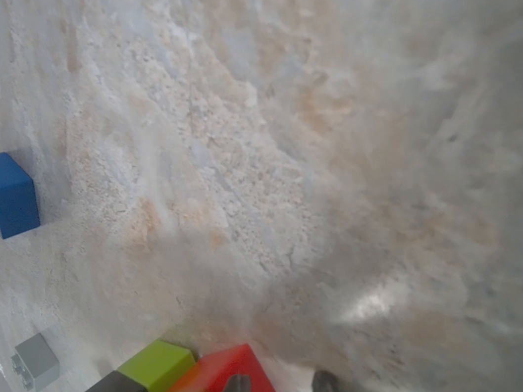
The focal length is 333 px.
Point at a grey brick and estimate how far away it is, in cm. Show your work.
Position in the image: (35, 361)
Endpoints: (22, 342), (48, 384)
Span in pixels = sqrt((48 - 22)^2 + (384 - 342)^2) = 49 px
Actual span: about 4.0 cm
Depth = focal length * actual span / span in pixels = 333 * 4.0 / 49 = 27.2 cm
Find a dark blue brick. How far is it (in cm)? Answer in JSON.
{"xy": [0, 197], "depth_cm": 17.8}
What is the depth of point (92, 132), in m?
0.13
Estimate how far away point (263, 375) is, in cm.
11.1
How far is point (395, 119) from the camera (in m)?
0.06
